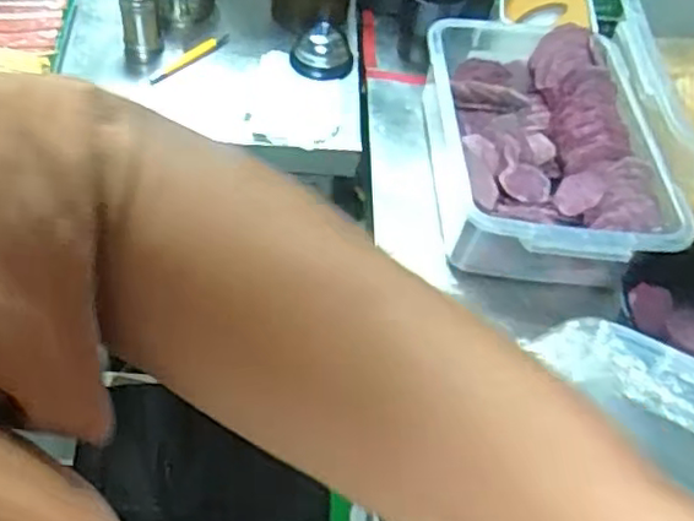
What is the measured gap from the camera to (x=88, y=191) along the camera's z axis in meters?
0.234

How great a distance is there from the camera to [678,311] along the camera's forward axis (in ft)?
2.570

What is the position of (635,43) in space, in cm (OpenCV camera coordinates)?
(31.0, -24.9, 88.3)

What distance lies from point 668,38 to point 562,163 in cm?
34.0

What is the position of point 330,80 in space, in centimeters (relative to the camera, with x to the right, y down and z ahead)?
(-2.7, -23.8, 94.9)

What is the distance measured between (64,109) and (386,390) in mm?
148

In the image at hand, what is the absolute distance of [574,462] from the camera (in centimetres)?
20.7

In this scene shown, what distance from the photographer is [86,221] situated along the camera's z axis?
0.232 m

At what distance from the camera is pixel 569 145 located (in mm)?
833

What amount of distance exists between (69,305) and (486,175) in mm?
631

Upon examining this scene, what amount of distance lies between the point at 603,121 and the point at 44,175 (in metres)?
0.719

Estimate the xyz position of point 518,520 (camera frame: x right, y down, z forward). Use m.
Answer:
(0.040, 0.064, 0.209)

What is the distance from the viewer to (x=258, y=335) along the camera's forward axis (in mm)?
236

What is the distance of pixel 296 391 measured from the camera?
0.774 feet

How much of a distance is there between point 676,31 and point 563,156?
13.85 inches

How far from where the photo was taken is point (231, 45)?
0.960 m

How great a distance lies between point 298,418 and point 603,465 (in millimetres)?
85

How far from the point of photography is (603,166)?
0.794 metres
